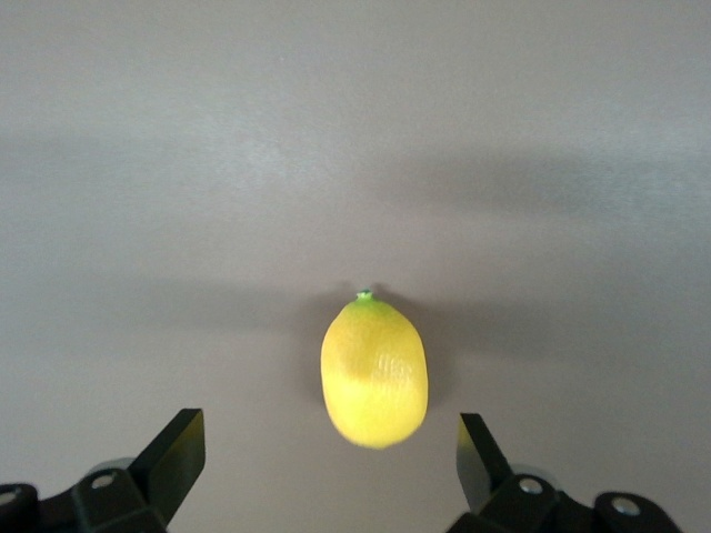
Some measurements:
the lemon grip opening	5.9 centimetres.
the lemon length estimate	9.1 centimetres.
